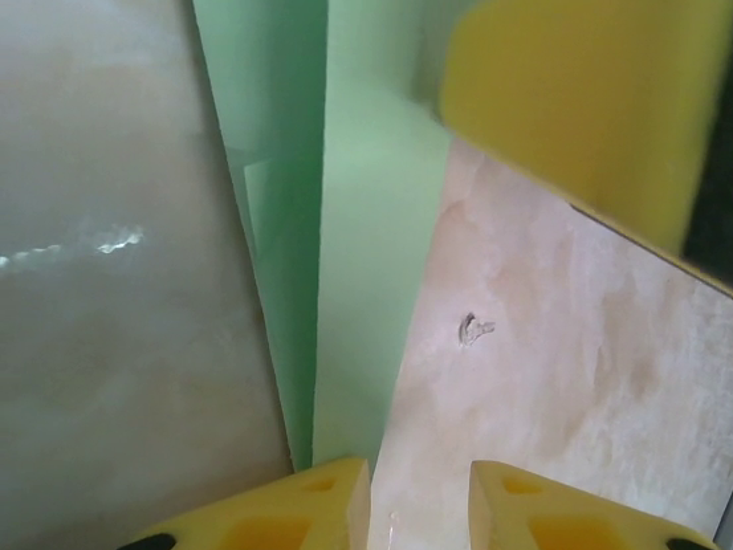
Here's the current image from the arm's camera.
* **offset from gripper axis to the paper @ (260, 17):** left by 2.1 cm, up by 7.5 cm
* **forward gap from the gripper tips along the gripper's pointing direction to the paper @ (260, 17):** 0.7 cm
